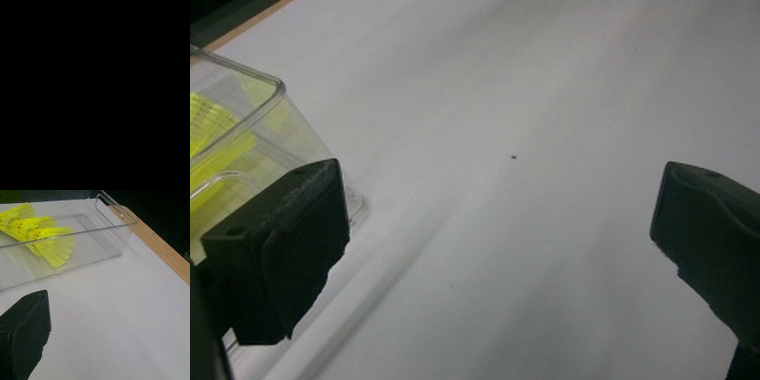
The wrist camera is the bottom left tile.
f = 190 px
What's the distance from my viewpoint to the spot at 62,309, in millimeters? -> About 270 millimeters from the camera.
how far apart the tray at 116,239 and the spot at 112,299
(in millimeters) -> approx 104 millimeters
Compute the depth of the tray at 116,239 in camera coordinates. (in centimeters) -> I'd estimate 32.6 centimeters.
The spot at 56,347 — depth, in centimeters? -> Approximately 23.4 centimeters.
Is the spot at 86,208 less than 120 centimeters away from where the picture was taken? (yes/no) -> Yes
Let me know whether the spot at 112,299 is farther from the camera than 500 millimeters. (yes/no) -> No
